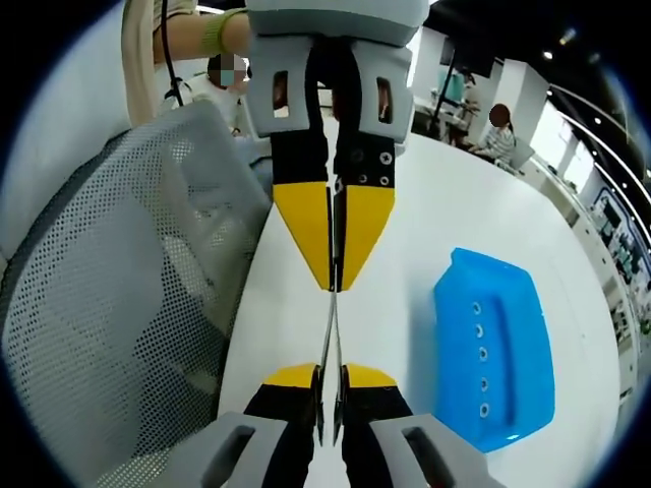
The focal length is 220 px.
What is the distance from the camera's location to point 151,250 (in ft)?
0.43

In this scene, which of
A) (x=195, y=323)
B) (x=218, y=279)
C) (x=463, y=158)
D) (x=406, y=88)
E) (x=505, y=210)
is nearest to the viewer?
(x=406, y=88)

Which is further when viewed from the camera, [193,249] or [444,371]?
[193,249]

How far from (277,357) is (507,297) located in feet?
0.83

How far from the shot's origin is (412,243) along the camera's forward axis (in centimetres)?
24.0

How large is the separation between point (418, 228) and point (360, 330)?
0.16m

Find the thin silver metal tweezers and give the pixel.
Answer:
(331,317)

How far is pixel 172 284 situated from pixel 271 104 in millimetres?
160

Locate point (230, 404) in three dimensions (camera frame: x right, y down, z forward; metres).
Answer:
(-0.071, 0.105, 0.118)

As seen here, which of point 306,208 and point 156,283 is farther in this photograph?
point 156,283

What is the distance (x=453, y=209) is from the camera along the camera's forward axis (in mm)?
305

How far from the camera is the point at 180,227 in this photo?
157mm

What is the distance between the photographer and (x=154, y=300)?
13.0cm

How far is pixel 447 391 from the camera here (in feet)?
0.40

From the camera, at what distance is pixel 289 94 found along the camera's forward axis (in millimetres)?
70

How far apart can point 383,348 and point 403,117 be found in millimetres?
160

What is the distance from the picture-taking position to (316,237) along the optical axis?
0.08 m

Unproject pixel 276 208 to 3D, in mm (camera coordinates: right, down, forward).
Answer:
(-64, -61, 251)
